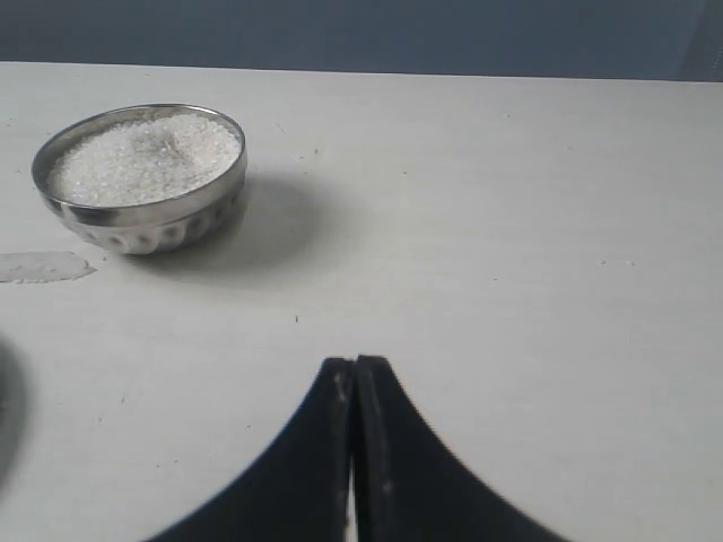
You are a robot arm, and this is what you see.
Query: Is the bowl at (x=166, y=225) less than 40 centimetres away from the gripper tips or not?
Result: yes
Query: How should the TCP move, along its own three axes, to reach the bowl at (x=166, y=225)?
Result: left by 11.9 centimetres, down by 3.8 centimetres, forward by 23.5 centimetres
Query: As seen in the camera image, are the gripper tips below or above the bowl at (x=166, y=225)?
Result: below
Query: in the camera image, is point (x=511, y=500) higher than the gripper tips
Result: no
